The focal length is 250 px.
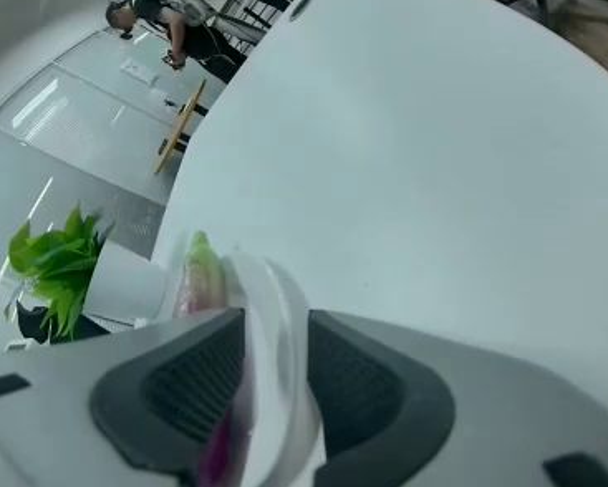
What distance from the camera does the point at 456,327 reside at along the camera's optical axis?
0.079 m

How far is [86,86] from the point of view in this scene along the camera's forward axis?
1795mm

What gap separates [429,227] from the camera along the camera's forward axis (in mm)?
95

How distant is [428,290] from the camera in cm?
8.9

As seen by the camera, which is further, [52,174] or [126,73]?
[126,73]

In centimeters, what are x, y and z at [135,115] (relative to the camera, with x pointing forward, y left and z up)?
(219.2, 191.9, 140.1)

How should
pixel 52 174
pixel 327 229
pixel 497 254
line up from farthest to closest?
pixel 52 174, pixel 327 229, pixel 497 254

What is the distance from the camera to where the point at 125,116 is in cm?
210.5

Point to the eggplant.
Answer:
[194,270]

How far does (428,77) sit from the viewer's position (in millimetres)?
107

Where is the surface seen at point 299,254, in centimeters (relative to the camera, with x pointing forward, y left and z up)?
(14.7, 0.3, -0.6)

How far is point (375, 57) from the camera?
0.141 m

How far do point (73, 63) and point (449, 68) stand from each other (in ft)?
12.061

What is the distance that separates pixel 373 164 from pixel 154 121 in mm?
3166

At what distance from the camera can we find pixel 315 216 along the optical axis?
14.6 cm

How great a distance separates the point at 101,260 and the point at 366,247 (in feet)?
1.004

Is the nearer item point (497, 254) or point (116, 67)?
point (497, 254)

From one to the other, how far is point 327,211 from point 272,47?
0.366 meters
